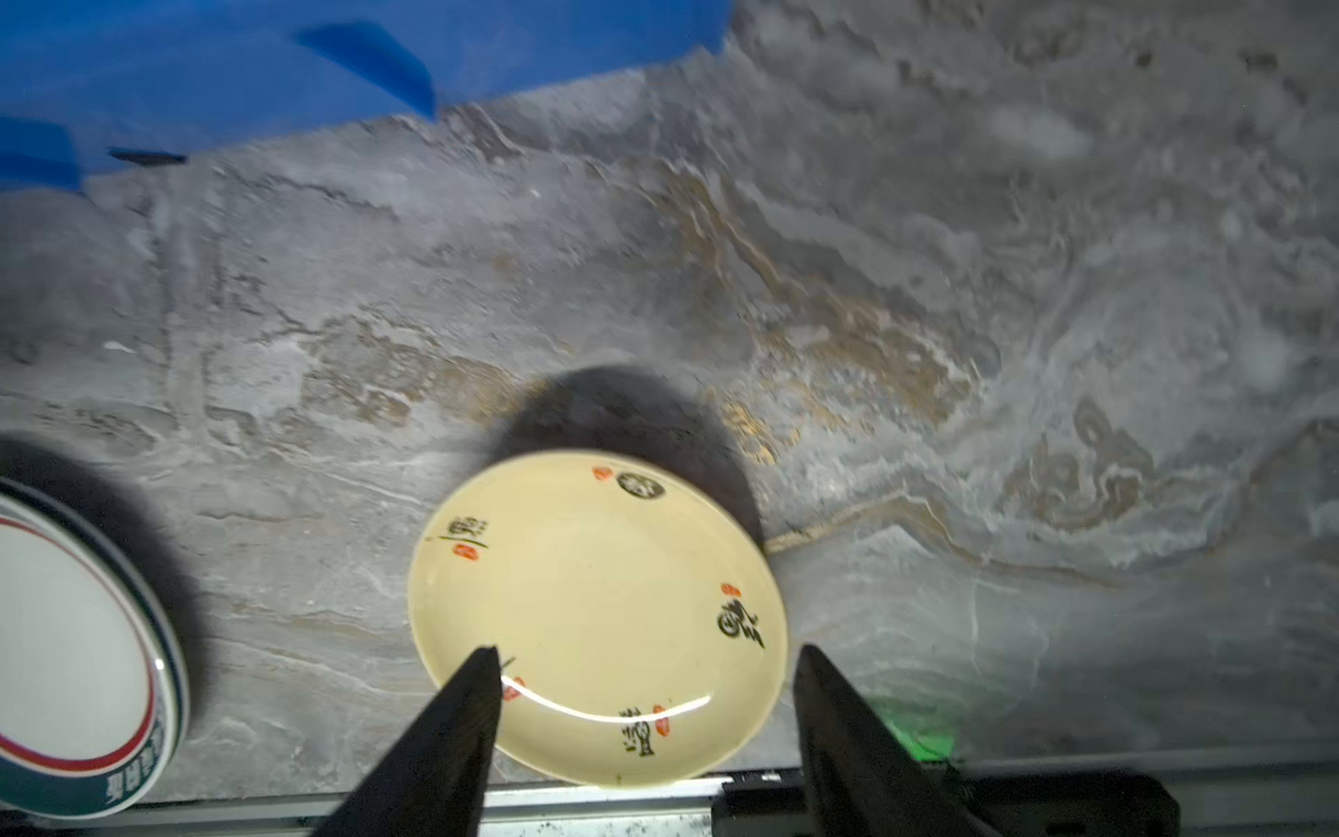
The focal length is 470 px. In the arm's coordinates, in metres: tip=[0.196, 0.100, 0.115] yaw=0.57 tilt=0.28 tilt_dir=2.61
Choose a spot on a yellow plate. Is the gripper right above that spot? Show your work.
Yellow plate: pixel (583, 565)
Where the gripper would land: (670, 501)
Error right in the image ≈ -0.038 m
Error up in the image ≈ -0.035 m
Image right, in the arm's axes = (cos(yaw), sin(yaw)) = (cos(0.57), sin(0.57)) = (0.842, 0.540)
Image up, in the arm's axes = (-sin(yaw), cos(yaw)) = (-0.540, 0.842)
Move = error right · image right + error up · image up = -0.038 · (0.842, 0.540) + (-0.035) · (-0.540, 0.842) = (-0.013, -0.050) m
Goal = tip + move = (0.196, 0.100) + (-0.013, -0.050) = (0.183, 0.050) m
Distance to move = √((-0.013)² + (-0.050)²) = 0.052 m
Lined up (within 0.02 m)? 0.052 ≥ 0.02, so no
